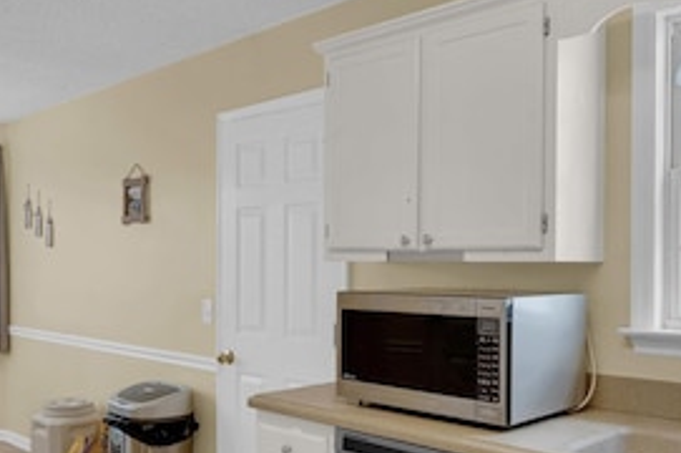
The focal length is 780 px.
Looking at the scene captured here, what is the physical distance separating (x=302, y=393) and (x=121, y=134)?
2493 millimetres

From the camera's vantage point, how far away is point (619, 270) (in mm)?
2449

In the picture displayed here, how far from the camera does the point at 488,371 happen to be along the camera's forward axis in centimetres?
212

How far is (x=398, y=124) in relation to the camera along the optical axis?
105 inches

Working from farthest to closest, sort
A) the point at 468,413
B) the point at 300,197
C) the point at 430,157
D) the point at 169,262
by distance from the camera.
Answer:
1. the point at 169,262
2. the point at 300,197
3. the point at 430,157
4. the point at 468,413

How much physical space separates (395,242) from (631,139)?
0.79m

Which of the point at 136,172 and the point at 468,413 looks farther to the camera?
the point at 136,172

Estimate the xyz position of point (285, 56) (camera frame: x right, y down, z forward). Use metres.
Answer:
(-0.25, -0.75, 3.52)

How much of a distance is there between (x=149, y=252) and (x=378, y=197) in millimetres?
2008

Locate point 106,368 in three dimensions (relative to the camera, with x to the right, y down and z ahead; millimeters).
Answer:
(-1412, 859, 4593)

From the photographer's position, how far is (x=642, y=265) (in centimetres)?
240

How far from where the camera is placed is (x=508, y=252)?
94.5 inches

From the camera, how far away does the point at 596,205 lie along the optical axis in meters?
2.47

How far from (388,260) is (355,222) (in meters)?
0.19

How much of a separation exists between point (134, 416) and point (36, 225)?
7.53 ft

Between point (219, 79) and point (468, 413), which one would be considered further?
point (219, 79)

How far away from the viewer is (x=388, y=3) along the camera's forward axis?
124 inches

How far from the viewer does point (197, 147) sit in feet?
13.1

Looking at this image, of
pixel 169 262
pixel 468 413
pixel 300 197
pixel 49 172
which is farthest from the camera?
pixel 49 172

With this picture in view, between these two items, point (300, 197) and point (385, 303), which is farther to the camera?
point (300, 197)

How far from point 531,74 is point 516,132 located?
17cm

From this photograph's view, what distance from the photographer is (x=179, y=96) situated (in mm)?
4138

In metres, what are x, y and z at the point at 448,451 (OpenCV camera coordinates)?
(0.28, 0.60, 2.06)
